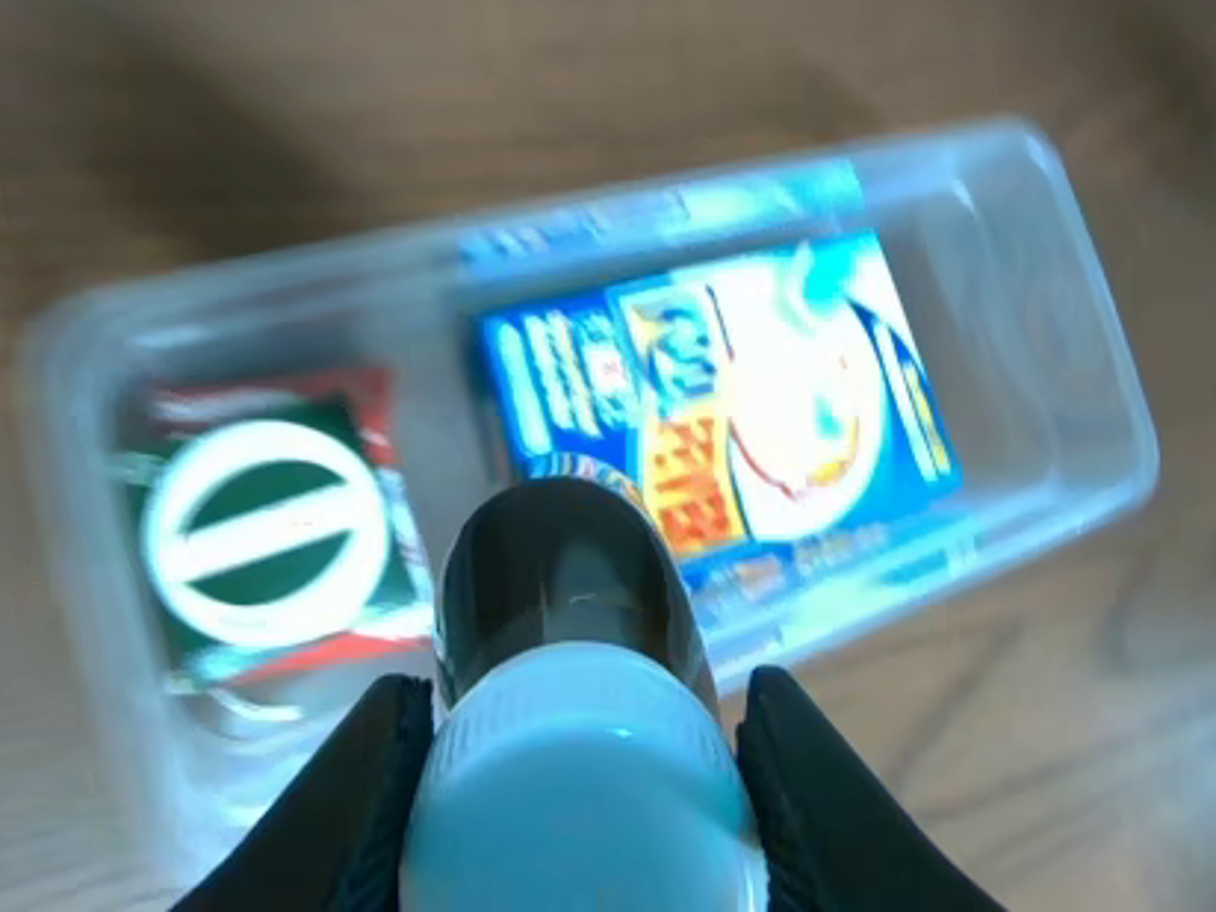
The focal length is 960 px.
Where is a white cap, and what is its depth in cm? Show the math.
Location: (585, 810)
Edge pixels: (423, 777), (739, 777)
Size in the image = 739 - 423 = 316 px
True size ≈ 2.4 cm
Distance = focal length · true size / size in the image = 960 · 2.4 / 316 = 7.3 cm
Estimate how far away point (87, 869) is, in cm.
26.9
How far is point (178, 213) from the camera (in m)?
0.311
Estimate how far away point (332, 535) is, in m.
0.243
